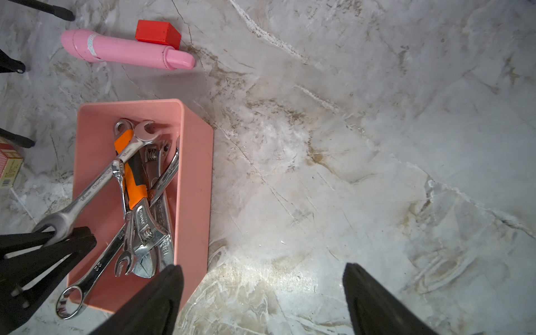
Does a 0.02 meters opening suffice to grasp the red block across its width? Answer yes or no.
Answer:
no
